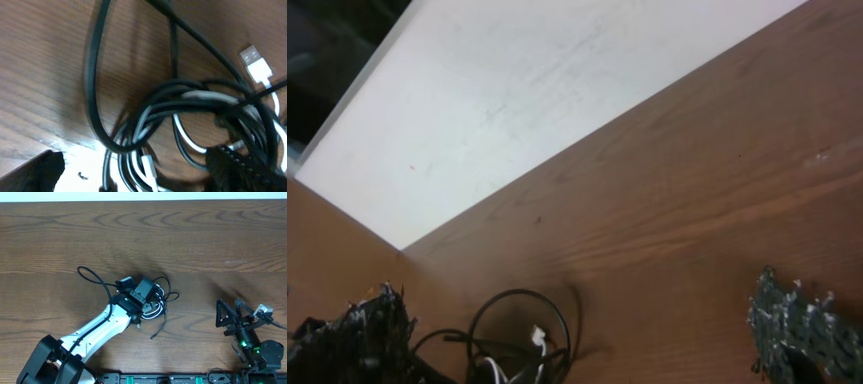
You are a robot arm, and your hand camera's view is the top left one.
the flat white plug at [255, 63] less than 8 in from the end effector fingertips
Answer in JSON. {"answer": true}
